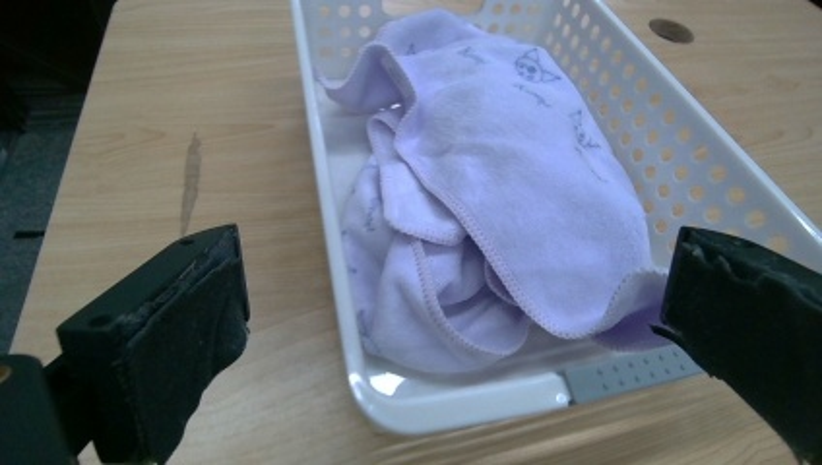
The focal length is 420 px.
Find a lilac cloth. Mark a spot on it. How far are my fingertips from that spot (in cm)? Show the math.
Where the fingertips would meet: at (447, 260), depth ≈ 11.4 cm
Lilac cloth: at (495, 227), depth ≈ 20.1 cm
Forward = object depth - fingertip depth = 20.1 - 11.4 = 8.7 cm
Right of the fingertips ≈ 3.0 cm
Down from the fingertips ≈ -1.0 cm
Total distance = √(forward² + right² + down²) = √(8.7² + 3.0² + (-1.0)²) = 9.3 cm
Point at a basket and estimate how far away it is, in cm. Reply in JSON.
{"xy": [700, 183], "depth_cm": 22.9}
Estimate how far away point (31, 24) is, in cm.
100.9
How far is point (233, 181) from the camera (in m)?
0.268
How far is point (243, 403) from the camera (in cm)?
19.3
